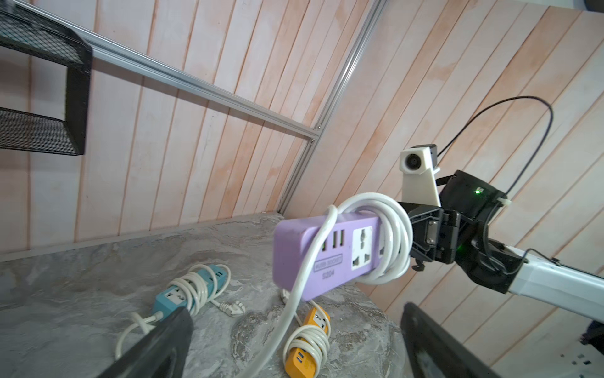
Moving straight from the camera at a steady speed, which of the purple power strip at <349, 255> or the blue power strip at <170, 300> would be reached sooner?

The purple power strip.

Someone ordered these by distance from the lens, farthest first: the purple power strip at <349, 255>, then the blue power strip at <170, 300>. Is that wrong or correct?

Wrong.

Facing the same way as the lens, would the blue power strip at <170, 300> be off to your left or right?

Left.

